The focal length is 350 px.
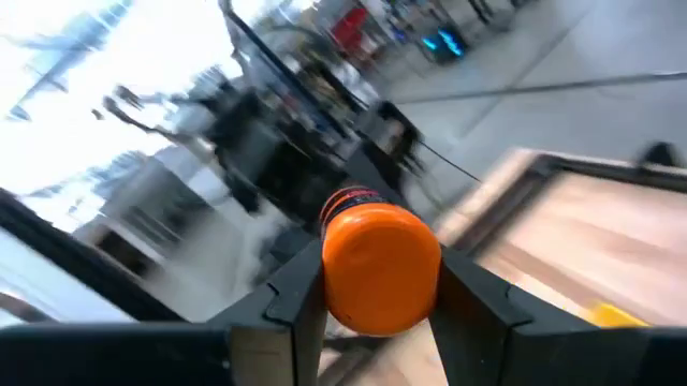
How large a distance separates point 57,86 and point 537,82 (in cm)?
405.5

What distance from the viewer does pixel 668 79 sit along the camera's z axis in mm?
1921

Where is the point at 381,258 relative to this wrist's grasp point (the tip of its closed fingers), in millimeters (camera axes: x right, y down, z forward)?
(-1, -3, -23)

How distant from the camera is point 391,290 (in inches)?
3.42

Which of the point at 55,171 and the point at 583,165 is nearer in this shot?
the point at 583,165

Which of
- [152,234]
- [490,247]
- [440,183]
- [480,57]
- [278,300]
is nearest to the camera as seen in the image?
[278,300]

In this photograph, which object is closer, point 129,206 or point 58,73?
point 58,73

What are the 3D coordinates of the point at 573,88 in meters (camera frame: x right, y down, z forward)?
(1.643, -0.764, 2.478)

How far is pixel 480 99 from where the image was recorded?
3.428 m

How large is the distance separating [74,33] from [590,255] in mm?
3715

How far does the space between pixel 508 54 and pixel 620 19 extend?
111.3cm

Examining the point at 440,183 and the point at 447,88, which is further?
the point at 447,88

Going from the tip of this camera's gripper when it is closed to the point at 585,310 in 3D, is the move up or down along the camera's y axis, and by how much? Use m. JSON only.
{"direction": "down", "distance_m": 0.143}

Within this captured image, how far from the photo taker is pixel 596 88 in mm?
2304

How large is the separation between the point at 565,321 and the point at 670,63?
9.147ft

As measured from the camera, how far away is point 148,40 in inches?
134.70

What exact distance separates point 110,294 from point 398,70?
5.406 meters

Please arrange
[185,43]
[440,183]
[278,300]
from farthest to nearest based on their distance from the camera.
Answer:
[185,43], [440,183], [278,300]

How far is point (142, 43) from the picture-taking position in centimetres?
340.5

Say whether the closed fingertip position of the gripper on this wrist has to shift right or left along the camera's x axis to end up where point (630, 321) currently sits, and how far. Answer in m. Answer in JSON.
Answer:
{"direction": "right", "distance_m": 0.314}

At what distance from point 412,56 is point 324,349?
5.280 m

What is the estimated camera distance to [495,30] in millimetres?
4530

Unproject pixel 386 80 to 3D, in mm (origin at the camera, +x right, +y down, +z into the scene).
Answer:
(677, -1793, 5480)

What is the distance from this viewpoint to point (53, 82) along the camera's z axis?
2880mm

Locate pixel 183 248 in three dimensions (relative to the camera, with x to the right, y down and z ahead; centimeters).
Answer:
(-232.3, 76.7, 503.5)

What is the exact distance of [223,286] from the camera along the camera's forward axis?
4.419 m

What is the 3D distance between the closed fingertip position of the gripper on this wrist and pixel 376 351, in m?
0.659
